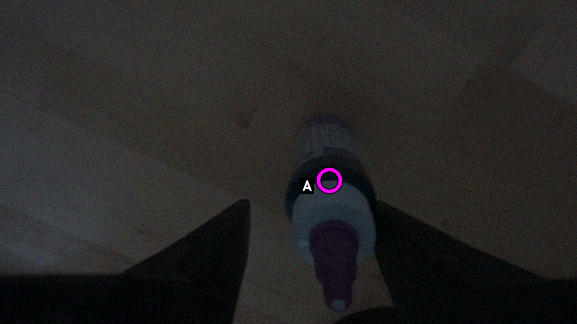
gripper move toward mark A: 0.3 cm right / 1.6 cm up / 0.5 cm back
